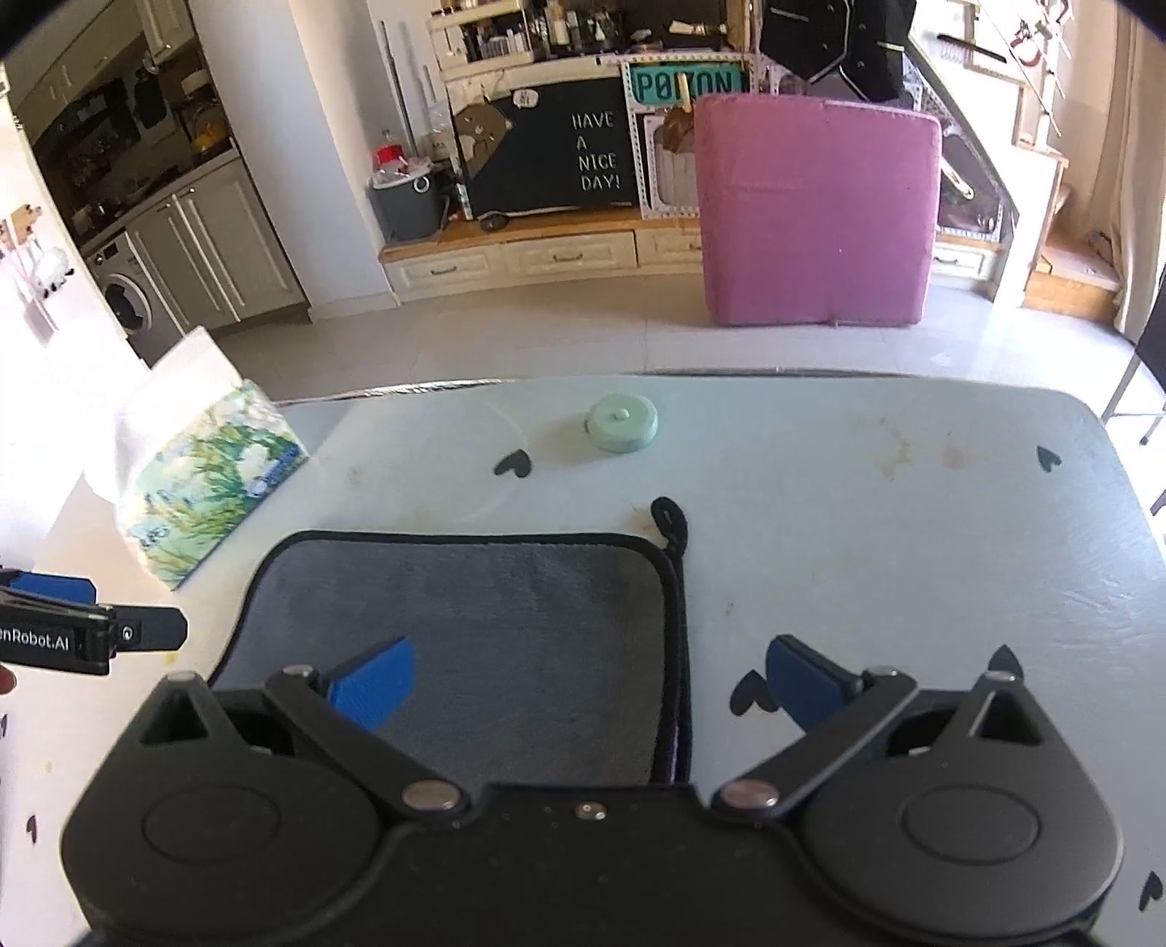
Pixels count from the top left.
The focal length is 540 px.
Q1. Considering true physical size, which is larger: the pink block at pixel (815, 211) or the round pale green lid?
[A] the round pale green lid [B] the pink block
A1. [B] the pink block

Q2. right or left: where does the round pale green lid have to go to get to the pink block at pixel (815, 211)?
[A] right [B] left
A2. [A] right

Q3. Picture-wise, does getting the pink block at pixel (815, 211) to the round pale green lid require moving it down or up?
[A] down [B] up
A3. [A] down

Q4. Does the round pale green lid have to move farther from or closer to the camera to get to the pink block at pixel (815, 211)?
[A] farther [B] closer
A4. [A] farther

